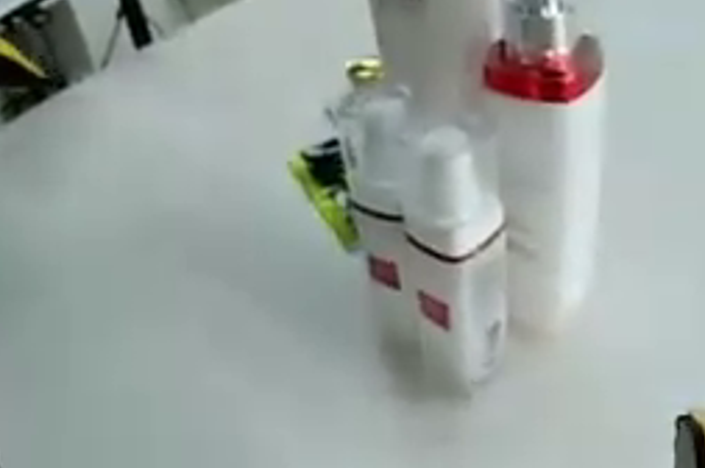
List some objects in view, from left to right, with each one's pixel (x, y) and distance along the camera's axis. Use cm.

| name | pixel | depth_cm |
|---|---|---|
| green packet | [319, 171] | 40.1 |
| small white bottle | [374, 118] | 20.1 |
| small white bottle | [452, 221] | 18.5 |

